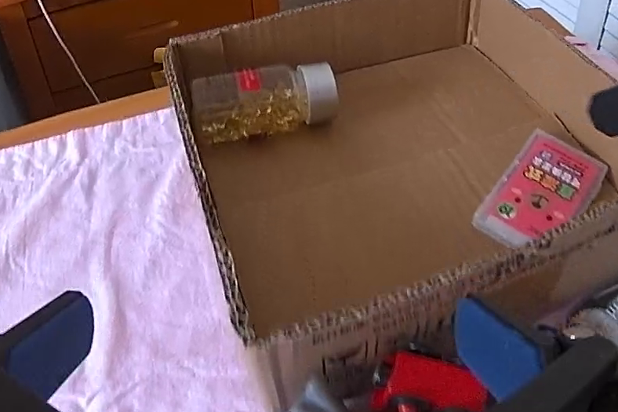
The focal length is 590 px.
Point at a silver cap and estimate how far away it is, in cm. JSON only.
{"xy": [321, 93], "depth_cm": 37.6}
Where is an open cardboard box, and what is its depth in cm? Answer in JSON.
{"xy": [556, 261], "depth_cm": 24.7}
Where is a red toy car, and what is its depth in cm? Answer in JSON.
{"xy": [427, 391], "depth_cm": 22.1}
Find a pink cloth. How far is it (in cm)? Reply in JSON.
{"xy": [93, 230], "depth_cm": 36.3}
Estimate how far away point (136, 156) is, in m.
0.41
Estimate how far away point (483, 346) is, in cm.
12.1
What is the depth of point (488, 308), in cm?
12.3
